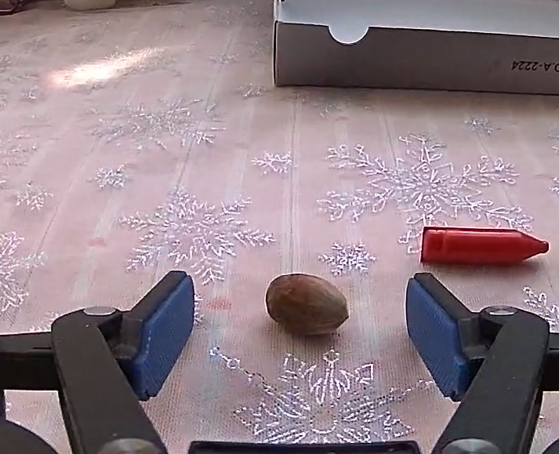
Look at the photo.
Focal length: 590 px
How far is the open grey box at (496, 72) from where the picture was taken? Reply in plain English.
Its depth is about 29.3 cm.
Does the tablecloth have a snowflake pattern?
Yes, it is decorated with shiny snowflakes.
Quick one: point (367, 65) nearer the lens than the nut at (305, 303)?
no
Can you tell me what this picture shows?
A brown nut sits between two blue-padded gripper fingers on a pale pink snowflake tablecloth, with a red pointed object to the right and a grey box behind.
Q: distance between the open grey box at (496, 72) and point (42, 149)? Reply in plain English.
I get 23.4 cm.
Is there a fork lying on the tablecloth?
No, there is no fork on the tablecloth.
